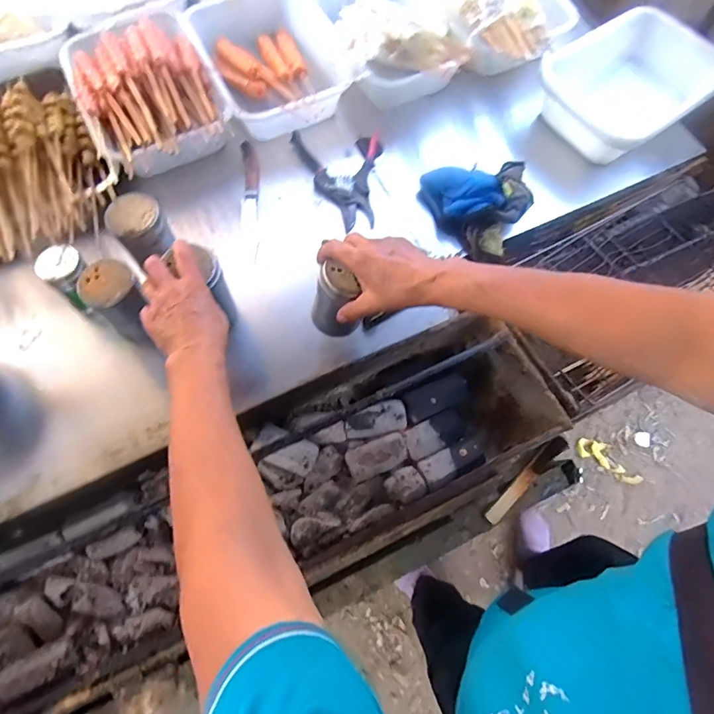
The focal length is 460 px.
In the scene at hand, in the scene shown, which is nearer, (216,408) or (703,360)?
(703,360)

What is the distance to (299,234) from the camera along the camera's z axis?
702 millimetres

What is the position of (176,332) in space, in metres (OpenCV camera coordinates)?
(-0.180, -0.025, 0.464)

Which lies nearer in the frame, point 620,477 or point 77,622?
point 77,622

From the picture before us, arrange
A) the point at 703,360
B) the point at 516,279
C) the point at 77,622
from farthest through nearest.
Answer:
the point at 77,622 → the point at 516,279 → the point at 703,360

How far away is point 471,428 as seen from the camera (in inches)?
25.51

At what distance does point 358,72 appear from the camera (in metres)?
0.722

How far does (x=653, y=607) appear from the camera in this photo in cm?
25.3

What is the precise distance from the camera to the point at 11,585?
558 millimetres

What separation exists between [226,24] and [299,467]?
28.44 inches

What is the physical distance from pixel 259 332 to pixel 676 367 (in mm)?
497

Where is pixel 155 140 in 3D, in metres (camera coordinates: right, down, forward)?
(-0.263, -0.282, 0.606)

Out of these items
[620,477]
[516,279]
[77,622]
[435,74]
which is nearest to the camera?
[516,279]

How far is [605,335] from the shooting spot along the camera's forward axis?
0.365m

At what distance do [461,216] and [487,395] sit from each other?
26.8cm

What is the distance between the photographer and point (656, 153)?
805 millimetres

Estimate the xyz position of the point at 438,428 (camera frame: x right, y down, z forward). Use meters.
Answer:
(0.109, 0.096, 0.622)

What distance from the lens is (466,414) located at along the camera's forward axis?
649 mm

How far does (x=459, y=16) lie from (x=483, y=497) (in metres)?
0.802

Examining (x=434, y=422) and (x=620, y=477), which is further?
(x=620, y=477)

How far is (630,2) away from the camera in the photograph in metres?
0.916

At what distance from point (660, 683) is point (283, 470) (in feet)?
1.562

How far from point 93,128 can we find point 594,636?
2.622 ft
